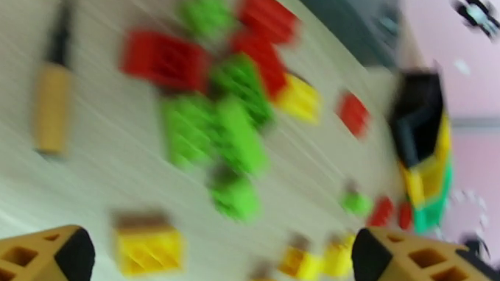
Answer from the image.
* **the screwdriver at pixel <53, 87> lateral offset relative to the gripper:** left: 10.1 centimetres
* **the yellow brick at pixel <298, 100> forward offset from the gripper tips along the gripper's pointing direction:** 20.1 centimetres
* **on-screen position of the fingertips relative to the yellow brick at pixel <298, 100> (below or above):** below
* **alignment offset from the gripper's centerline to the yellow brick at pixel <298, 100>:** right: 7.5 centimetres, down: 5.3 centimetres
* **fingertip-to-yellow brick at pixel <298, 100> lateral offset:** right: 7.5 centimetres
